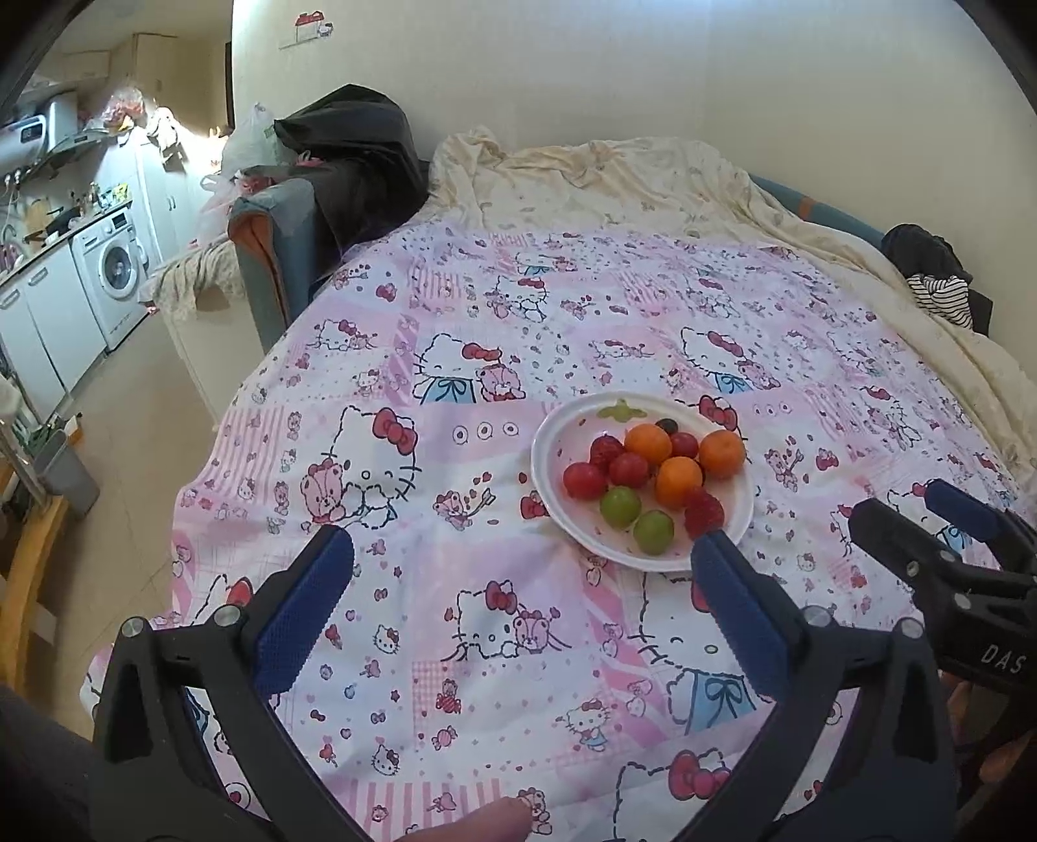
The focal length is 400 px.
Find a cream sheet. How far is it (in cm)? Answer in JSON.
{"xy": [660, 185], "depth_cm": 120.4}
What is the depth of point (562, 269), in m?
0.631
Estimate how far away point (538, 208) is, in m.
1.056
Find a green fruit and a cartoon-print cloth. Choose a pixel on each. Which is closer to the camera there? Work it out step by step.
Green fruit: pixel (621, 504), depth: about 29.2 cm
Cartoon-print cloth: pixel (484, 662), depth: about 20.7 cm
Comparison: 20.7 < 29.2
Answer: cartoon-print cloth
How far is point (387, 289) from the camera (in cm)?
48.0
